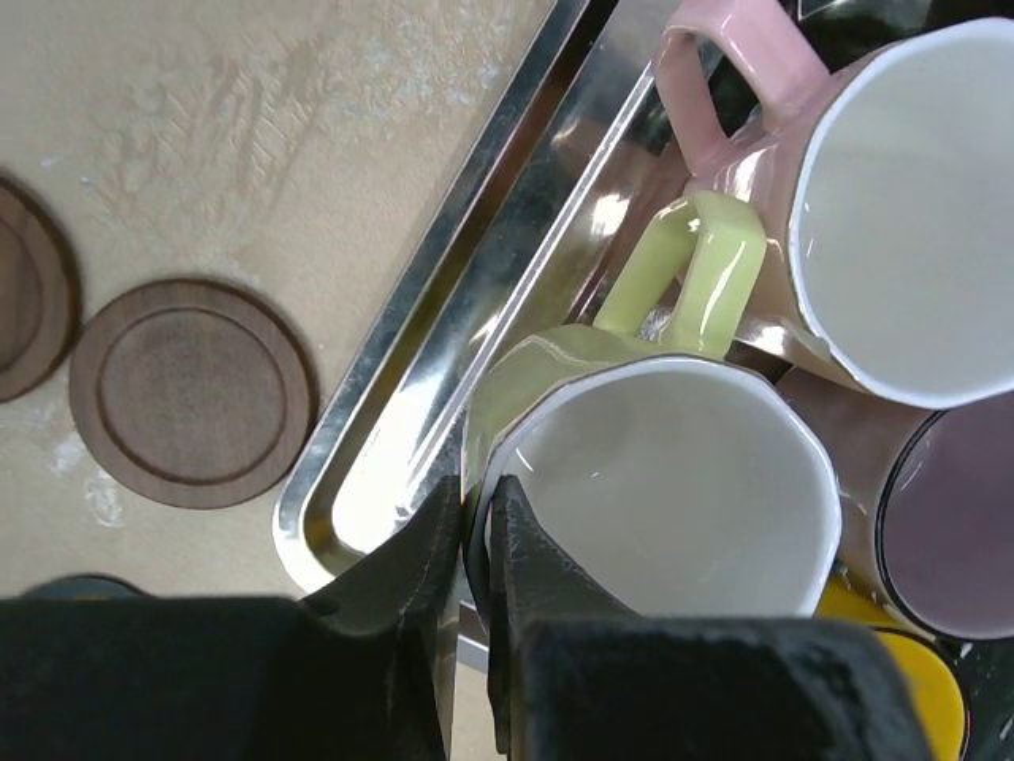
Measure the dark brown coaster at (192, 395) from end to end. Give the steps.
Physical size ≈ 9.0 cm
Edge pixels: (70, 394), (312, 394)
Size in the image = 312 - 70 = 242 px
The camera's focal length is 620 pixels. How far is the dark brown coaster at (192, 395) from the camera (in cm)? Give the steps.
Distance = focal length · physical size / size in the image = 620 · 9.0 / 242 = 23.1 cm
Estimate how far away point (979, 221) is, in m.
0.161
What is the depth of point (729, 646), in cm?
3.2
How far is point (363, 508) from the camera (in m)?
0.254
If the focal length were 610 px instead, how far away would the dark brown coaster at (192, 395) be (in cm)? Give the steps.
Distance = focal length · physical size / size in the image = 610 · 9.0 / 242 = 22.7 cm
